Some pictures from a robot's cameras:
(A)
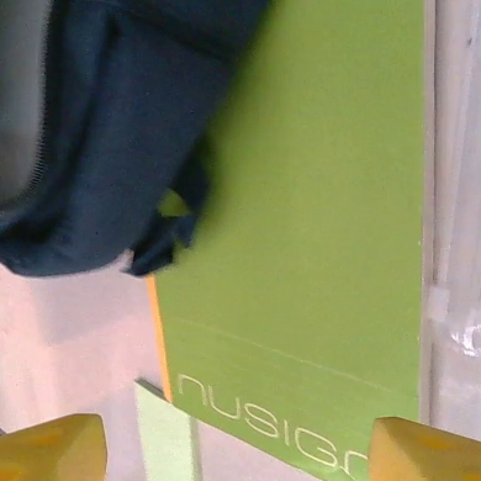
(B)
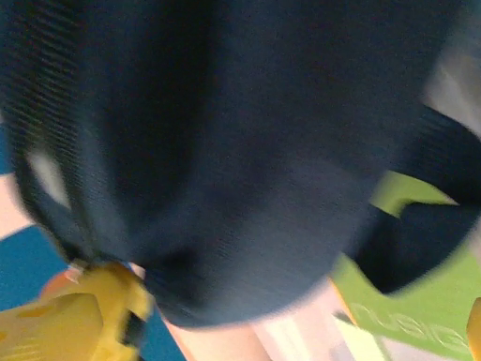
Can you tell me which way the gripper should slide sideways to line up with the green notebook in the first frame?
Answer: Right
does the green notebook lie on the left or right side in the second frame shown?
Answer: Right
